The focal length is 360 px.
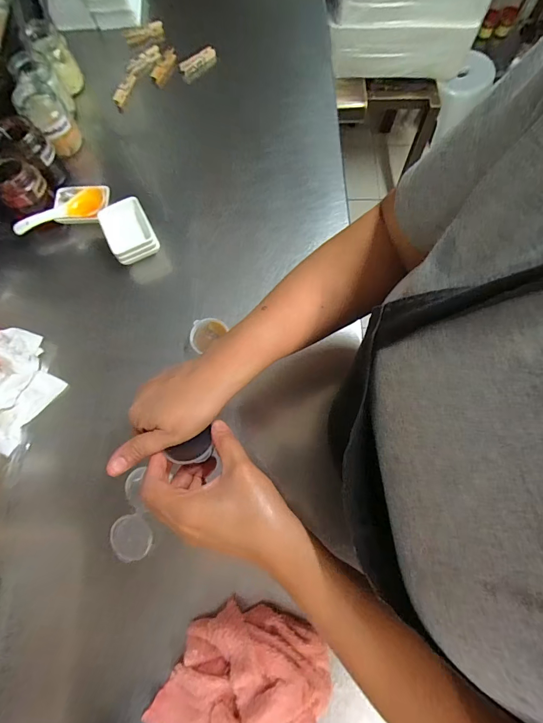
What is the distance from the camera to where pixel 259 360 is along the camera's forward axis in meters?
0.32

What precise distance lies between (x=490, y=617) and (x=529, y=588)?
0.03 metres

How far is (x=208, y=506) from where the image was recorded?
0.917 ft

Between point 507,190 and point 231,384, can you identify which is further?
point 231,384

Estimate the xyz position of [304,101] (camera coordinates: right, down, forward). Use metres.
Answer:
(0.058, -0.454, 0.631)

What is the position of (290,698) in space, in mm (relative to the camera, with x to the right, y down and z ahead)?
(18, 320, 344)

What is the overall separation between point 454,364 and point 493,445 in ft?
0.14

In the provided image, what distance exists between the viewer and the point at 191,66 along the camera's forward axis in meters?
0.65

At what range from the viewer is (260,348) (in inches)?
12.66

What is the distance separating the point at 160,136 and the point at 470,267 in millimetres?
865

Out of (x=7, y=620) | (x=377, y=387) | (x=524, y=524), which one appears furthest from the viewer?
(x=7, y=620)

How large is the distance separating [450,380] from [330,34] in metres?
1.30

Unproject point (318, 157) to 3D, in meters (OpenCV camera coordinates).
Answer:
(0.076, -0.331, 0.587)

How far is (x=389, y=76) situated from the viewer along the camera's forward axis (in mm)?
1178

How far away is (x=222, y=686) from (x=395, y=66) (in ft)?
5.09

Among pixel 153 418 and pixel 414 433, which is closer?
pixel 414 433

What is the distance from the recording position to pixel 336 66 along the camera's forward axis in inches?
44.95

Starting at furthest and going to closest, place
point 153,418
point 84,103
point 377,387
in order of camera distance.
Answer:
point 84,103
point 153,418
point 377,387

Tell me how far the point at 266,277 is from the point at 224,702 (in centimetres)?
48.6

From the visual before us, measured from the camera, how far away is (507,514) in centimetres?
16.5

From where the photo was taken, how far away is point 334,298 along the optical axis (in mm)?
315

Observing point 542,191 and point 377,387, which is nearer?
point 542,191

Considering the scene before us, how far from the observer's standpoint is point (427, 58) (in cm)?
113.3
